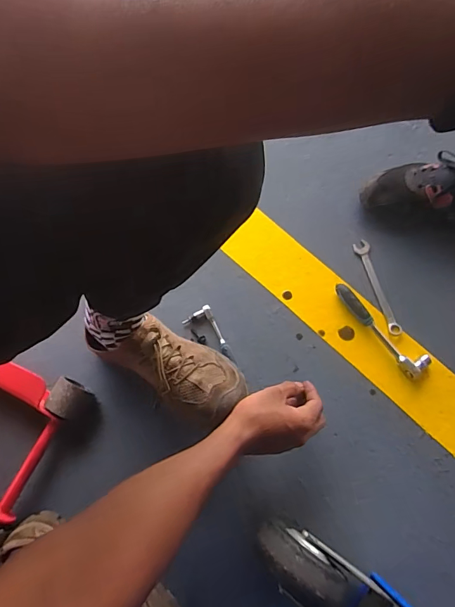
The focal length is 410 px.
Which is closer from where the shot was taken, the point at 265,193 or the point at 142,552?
the point at 142,552

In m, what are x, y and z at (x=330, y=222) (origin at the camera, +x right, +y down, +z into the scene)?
(0.184, -0.144, 0.735)

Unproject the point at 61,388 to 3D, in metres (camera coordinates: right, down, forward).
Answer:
(-0.248, 0.127, 0.616)

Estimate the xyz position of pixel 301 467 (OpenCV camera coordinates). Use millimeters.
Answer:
(112, 246, 617)

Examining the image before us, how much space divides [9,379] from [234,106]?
0.591m

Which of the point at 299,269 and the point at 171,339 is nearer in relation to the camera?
the point at 171,339

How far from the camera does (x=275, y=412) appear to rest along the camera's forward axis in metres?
0.519

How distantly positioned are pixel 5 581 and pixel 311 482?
0.447m

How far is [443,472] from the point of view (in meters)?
0.600

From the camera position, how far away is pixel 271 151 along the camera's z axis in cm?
76.2

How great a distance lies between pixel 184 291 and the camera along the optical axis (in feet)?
2.304

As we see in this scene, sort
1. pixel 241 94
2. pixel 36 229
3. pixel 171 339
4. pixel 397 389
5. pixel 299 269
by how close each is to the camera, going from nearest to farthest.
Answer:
pixel 241 94 → pixel 36 229 → pixel 171 339 → pixel 397 389 → pixel 299 269

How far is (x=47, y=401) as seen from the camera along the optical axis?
2.046ft

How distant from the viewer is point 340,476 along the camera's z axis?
0.610 meters

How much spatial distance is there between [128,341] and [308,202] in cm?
41.2

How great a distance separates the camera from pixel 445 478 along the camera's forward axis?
0.598m

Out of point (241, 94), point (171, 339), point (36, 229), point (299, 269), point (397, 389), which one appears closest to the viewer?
point (241, 94)

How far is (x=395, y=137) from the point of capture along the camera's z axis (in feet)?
2.506

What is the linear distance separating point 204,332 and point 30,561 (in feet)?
1.400

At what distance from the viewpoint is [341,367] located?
659 mm

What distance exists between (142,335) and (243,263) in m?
0.245

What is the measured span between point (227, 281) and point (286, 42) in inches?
23.27

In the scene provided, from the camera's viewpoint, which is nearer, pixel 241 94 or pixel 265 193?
pixel 241 94
